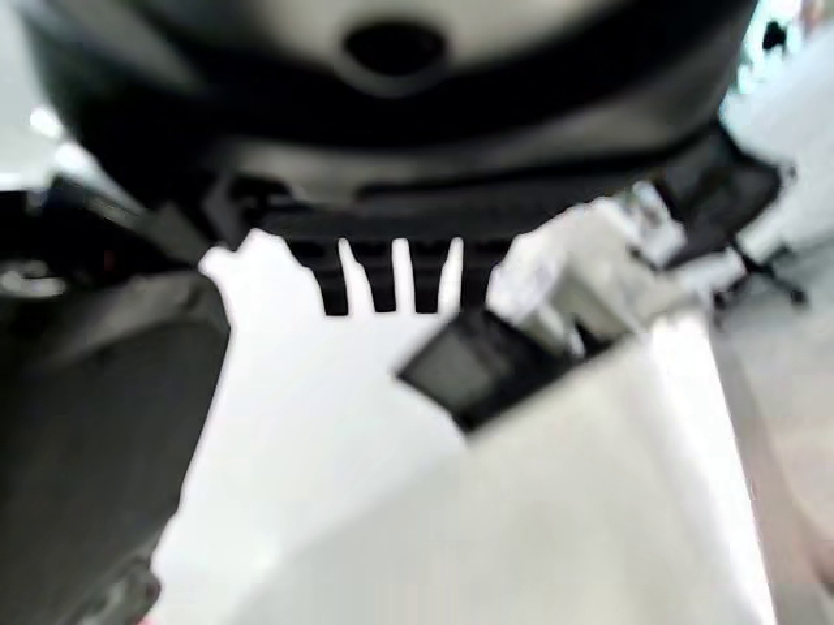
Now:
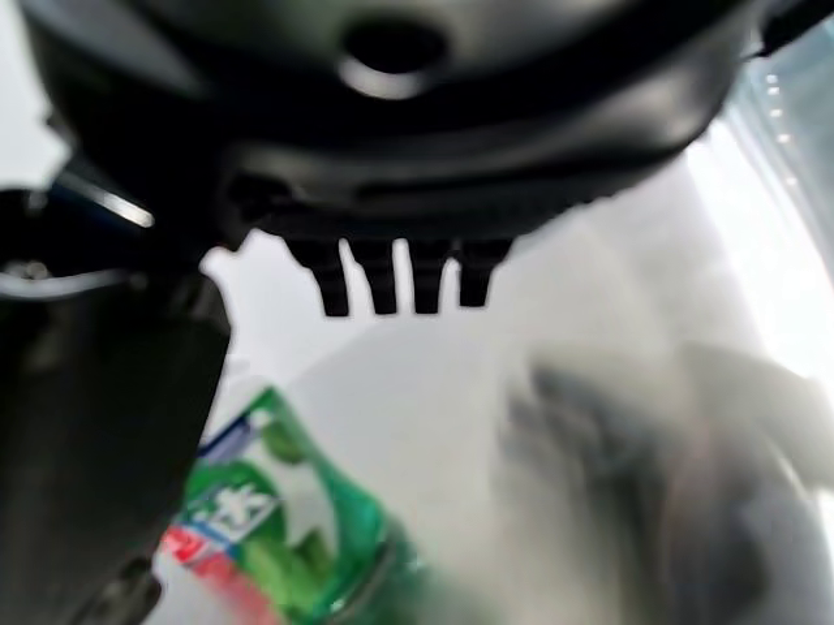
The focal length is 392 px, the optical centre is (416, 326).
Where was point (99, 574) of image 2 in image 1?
on the gripper
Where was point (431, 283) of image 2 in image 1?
on the gripper
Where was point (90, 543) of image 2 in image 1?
on the gripper
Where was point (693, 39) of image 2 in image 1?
on the gripper
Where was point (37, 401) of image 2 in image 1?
on the gripper
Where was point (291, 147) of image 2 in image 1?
on the gripper
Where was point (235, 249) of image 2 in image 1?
on the gripper
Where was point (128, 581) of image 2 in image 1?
on the gripper
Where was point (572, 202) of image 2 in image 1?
on the gripper
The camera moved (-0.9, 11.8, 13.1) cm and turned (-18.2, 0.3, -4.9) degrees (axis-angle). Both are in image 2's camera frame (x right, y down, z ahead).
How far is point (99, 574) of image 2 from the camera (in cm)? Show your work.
Same point in image 1: it moves with the camera, so can't triangulate
Depth by eye ≈ 6.0 cm
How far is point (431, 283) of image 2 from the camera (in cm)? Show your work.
Same point in image 1: it moves with the camera, so can't triangulate
Depth by eye ≈ 13.0 cm
